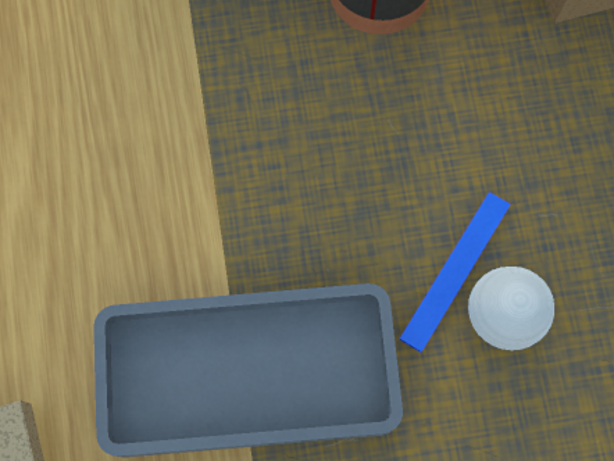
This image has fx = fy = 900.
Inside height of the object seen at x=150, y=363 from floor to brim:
12 millimeters
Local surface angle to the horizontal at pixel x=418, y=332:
0 deg
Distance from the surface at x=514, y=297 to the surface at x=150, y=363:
176 millimeters
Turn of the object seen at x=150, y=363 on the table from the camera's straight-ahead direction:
85 deg
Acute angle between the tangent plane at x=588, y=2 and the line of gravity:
0 deg
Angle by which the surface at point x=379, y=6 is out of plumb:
0 deg
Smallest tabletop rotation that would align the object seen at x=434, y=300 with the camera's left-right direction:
58 deg
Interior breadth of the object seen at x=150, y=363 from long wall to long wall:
61 millimeters
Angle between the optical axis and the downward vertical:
16 deg
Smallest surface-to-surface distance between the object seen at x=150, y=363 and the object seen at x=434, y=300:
4 millimeters
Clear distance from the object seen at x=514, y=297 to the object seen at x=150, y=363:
37 millimeters
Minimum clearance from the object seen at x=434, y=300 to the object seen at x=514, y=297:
10 millimeters
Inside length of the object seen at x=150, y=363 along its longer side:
132 millimeters
